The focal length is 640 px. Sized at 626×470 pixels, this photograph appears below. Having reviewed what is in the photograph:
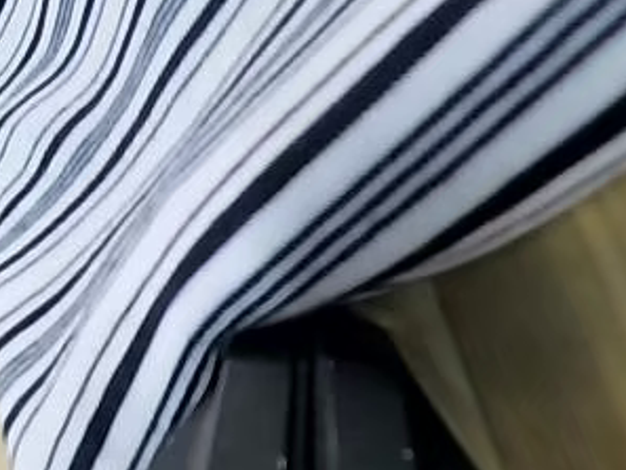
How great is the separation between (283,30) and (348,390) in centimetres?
5.4

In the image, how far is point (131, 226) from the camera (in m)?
0.107

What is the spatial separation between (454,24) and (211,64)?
0.053 metres

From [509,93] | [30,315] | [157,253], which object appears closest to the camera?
[509,93]

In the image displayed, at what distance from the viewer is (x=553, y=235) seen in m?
0.074

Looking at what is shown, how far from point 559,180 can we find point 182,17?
0.253 feet

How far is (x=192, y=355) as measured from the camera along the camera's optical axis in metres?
0.084

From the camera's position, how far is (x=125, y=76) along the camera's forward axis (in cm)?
12.8

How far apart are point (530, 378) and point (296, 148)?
39 millimetres

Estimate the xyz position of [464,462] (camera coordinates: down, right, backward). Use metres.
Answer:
(0.023, 0.015, -0.064)

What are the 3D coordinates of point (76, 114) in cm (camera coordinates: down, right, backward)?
(-2.6, -5.1, -13.9)

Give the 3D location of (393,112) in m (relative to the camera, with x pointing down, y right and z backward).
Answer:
(-0.014, 0.009, -0.073)

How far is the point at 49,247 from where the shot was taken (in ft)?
0.438

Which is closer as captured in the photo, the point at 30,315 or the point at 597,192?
the point at 597,192

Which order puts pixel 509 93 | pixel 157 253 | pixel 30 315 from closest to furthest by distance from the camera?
pixel 509 93 < pixel 157 253 < pixel 30 315

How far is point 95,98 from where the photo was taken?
13.5 centimetres

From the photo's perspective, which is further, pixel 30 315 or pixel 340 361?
pixel 30 315

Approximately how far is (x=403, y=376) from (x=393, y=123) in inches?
1.17

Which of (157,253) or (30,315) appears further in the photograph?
(30,315)

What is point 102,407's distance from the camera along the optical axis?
93 mm

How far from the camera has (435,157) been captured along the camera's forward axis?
7.3 centimetres

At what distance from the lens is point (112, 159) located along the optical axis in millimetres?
127

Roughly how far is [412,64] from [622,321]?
36 mm
